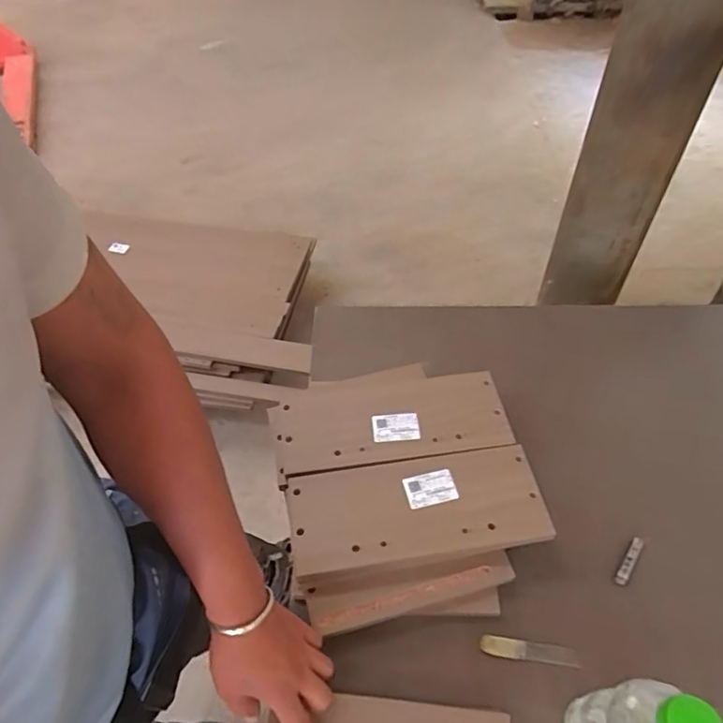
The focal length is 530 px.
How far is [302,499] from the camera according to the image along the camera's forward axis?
63.1cm

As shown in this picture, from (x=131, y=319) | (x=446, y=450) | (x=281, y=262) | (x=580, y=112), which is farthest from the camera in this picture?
(x=580, y=112)

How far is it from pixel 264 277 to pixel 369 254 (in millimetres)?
518

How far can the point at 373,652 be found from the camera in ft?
1.96

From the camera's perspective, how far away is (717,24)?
2.480ft

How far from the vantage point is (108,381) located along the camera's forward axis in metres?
0.38

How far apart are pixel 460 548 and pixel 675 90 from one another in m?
0.78

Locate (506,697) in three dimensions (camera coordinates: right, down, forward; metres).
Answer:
(0.154, 0.356, 0.559)

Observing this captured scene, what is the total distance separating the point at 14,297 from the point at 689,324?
2.942 feet

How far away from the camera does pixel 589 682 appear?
0.57 meters

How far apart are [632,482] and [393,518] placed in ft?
1.13

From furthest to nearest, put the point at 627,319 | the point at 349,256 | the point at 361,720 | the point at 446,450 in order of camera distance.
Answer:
the point at 349,256
the point at 627,319
the point at 446,450
the point at 361,720

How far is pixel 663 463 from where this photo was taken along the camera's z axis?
2.351ft

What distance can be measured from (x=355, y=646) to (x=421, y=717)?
0.11m

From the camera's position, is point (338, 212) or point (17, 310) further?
point (338, 212)

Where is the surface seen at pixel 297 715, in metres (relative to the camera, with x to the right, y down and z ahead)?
(-0.059, 0.326, 0.485)

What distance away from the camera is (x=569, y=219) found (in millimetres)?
1028

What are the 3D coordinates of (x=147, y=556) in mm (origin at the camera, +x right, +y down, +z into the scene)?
(-207, 189, 511)

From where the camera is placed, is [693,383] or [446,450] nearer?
[446,450]

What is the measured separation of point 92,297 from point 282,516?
1.10 m

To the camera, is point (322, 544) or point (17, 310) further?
point (322, 544)

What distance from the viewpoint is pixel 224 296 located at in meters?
1.49

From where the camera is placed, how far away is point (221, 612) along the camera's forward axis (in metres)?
0.46
